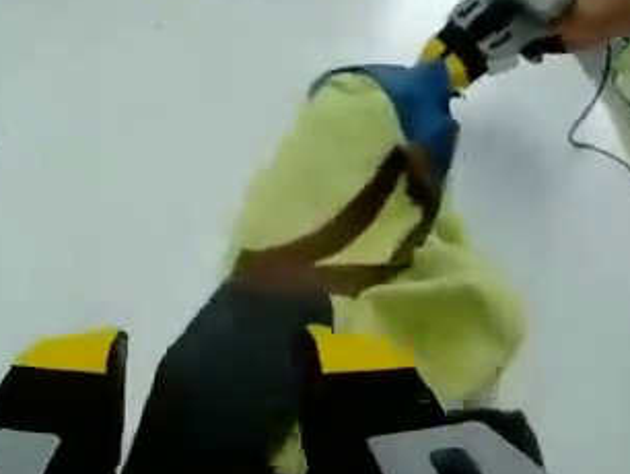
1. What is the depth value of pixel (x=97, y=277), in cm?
20.7 cm
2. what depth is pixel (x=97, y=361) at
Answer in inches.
3.3 in
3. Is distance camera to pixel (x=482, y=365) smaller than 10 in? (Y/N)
Y
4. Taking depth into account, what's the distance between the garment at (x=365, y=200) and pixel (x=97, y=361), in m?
0.191 m
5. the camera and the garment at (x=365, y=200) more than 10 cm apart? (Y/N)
Y
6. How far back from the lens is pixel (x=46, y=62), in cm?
33.2 cm
